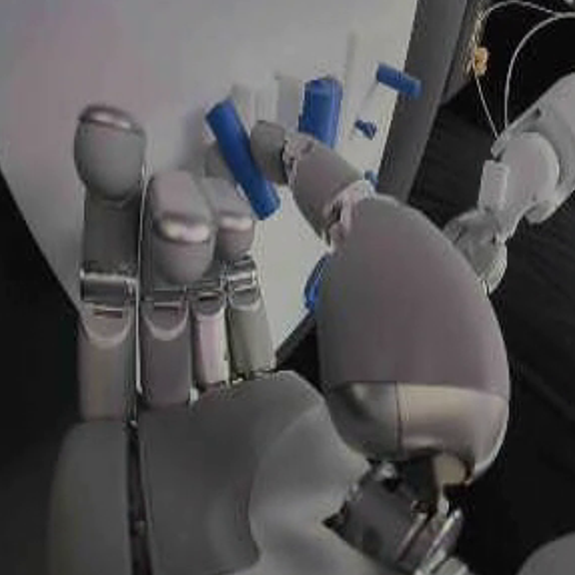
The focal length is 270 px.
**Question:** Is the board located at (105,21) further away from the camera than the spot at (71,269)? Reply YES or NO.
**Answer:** NO

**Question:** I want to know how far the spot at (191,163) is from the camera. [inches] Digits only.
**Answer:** 5.1

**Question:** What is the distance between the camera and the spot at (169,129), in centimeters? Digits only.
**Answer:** 10.9

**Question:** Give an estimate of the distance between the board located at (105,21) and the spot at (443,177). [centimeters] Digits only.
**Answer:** 193.6

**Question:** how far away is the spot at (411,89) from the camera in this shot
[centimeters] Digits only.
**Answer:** 19.9

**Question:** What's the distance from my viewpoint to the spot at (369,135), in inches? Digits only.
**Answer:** 8.9

